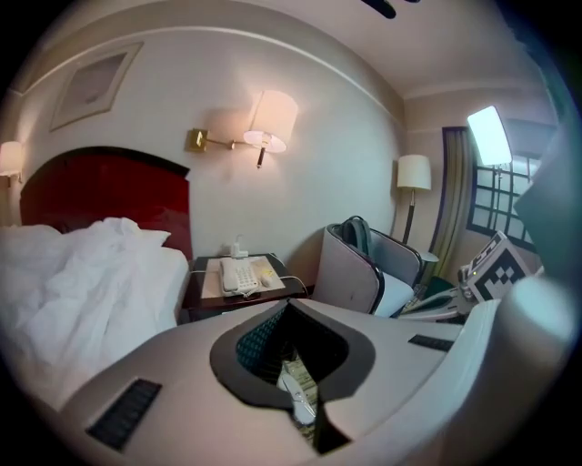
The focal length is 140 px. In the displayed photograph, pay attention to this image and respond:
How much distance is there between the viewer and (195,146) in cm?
61.7

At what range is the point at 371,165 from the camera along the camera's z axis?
124.9cm

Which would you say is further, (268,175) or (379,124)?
(379,124)

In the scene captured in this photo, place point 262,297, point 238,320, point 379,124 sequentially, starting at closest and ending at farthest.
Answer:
1. point 238,320
2. point 262,297
3. point 379,124

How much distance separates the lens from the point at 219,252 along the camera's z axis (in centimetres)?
83.7

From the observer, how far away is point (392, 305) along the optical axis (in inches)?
27.03

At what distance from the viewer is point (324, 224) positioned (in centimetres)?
114.4

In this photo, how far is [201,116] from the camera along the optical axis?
1.904ft

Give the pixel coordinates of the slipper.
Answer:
(298, 397)

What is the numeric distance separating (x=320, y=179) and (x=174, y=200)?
3.271 ft

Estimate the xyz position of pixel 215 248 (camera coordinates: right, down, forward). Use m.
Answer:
(-0.457, 0.121, 0.822)

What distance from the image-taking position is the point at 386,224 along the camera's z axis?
1641 mm

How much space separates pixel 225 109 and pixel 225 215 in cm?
65.5

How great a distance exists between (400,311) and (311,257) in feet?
3.184

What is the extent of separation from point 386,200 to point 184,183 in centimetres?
202.7

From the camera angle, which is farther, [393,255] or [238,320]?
[393,255]

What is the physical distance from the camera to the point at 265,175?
0.841 m

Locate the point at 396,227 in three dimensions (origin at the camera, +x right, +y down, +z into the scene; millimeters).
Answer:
(1659, -32, 1786)
